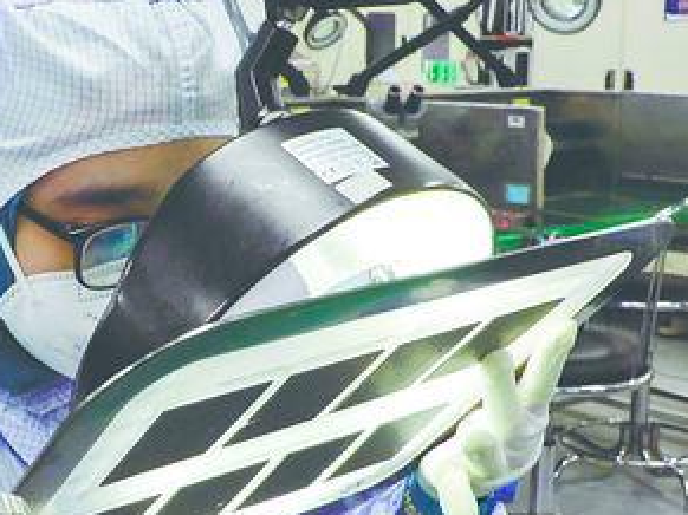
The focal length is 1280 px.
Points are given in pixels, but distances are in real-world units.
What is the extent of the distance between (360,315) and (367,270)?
107 millimetres

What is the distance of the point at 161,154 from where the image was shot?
108cm

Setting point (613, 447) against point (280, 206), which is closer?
point (280, 206)

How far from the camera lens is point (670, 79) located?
6.47 m

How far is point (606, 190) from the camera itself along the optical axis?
18.0 feet

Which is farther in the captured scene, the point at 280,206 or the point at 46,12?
the point at 46,12

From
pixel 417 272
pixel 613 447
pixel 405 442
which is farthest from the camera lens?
pixel 613 447

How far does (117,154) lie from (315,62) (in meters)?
6.15

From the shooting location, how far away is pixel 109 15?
1034mm

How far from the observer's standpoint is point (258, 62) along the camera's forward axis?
1004 mm

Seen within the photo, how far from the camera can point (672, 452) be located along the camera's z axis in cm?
502

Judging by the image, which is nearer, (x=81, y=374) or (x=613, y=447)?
(x=81, y=374)

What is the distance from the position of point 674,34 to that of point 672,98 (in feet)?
4.16

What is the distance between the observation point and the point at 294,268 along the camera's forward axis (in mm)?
758

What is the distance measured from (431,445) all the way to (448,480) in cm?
3

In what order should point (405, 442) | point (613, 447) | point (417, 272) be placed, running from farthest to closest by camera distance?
point (613, 447)
point (405, 442)
point (417, 272)

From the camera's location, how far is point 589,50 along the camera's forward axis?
679 centimetres

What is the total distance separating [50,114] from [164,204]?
9.4 inches

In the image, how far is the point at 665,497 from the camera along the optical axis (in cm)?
454

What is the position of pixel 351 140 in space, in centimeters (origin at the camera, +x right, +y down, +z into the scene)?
(0, -7, 83)

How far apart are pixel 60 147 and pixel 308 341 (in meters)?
0.44

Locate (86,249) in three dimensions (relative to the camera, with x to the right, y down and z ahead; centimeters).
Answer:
(-22, -1, 106)

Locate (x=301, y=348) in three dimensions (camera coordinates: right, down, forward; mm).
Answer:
(-22, 47, 663)
